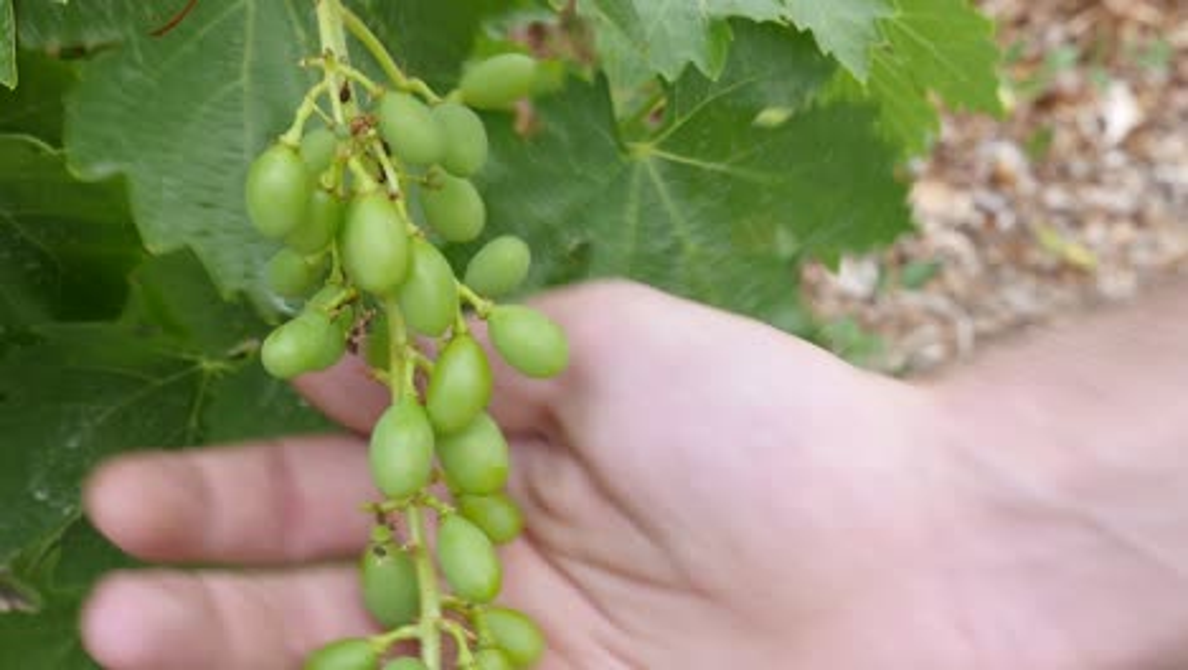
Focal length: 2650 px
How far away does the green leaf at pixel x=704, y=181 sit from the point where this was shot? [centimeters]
approximately 56.4 centimetres
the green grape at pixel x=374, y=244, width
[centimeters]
approximately 1.1 centimetres
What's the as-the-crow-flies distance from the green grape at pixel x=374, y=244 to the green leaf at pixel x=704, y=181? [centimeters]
approximately 13.2 centimetres
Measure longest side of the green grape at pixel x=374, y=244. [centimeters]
approximately 1.7 centimetres
